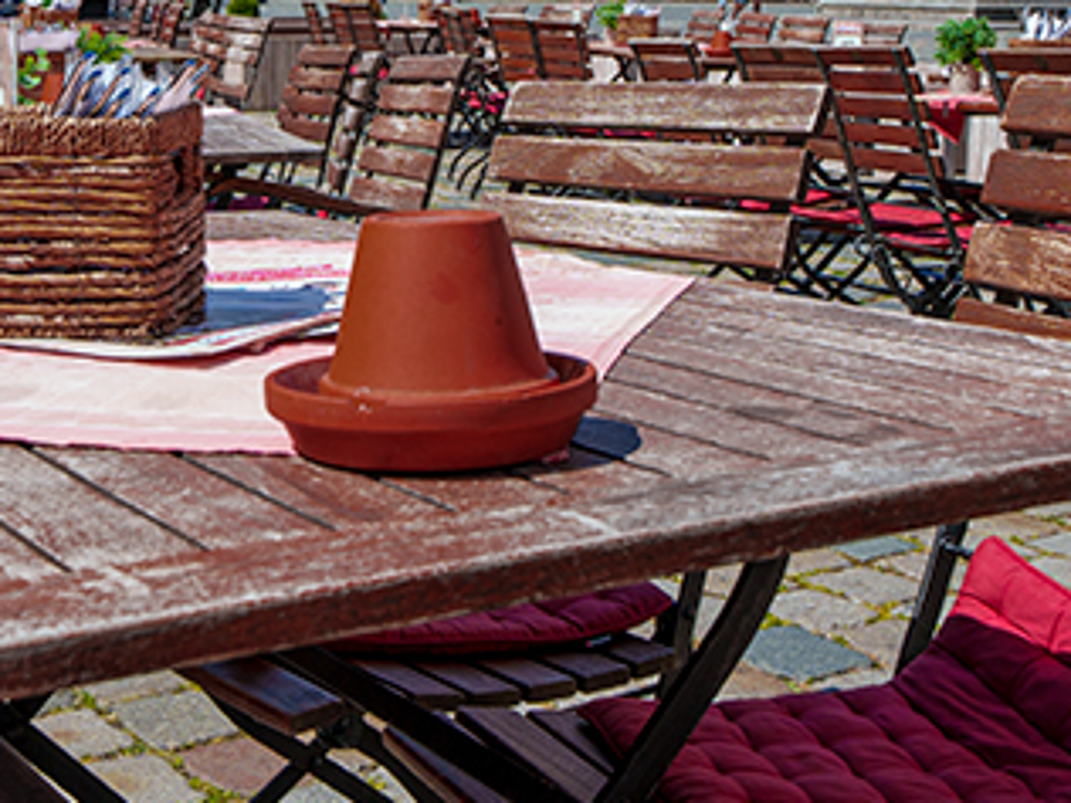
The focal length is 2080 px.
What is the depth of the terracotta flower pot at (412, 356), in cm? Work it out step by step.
Edges: (264, 384), (599, 384)
Actual span ≈ 25.7 cm
Apparent span = 599 − 264 = 335 px
Distance = focal length × actual span / apparent span = 2080 × 25.7 / 335 = 159.6 cm
